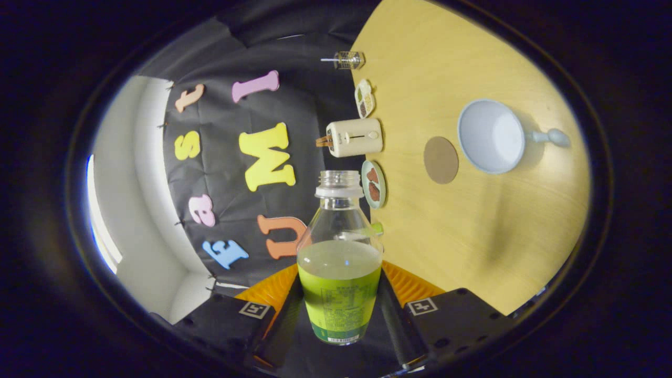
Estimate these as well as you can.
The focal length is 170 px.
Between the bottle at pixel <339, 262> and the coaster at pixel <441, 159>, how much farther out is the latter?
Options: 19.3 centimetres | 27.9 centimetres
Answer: 19.3 centimetres
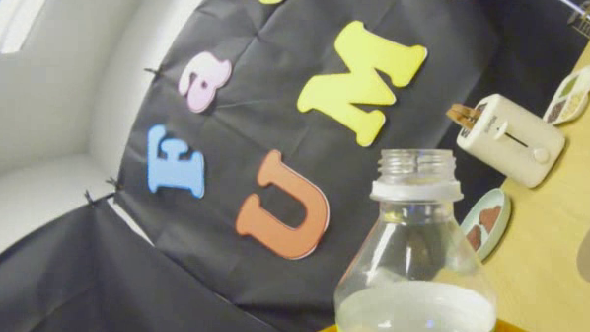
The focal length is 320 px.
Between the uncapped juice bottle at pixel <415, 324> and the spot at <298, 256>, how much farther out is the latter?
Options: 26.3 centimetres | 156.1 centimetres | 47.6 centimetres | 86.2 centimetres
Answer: 86.2 centimetres
